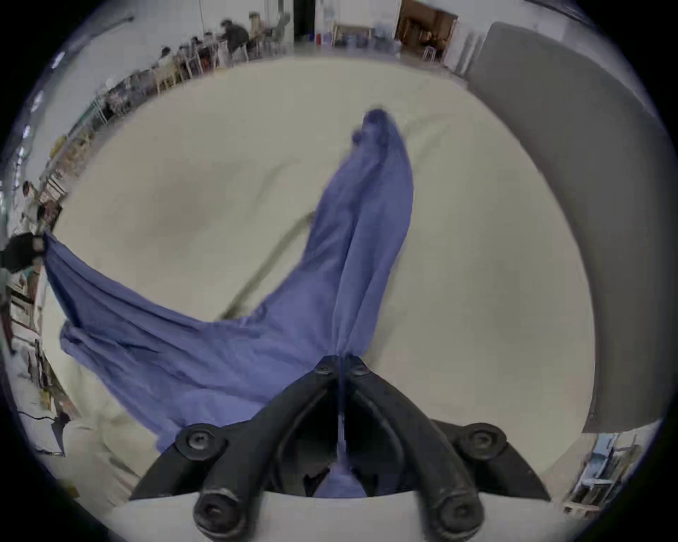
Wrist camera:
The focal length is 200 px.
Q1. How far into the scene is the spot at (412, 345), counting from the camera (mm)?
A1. ~185 mm

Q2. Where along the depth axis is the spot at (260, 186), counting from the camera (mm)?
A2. ~245 mm

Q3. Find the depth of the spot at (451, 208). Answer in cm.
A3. ~25.0 cm

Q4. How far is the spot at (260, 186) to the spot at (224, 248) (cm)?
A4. ~9.9 cm

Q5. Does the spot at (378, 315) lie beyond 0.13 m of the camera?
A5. yes

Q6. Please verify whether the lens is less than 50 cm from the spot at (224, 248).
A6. yes

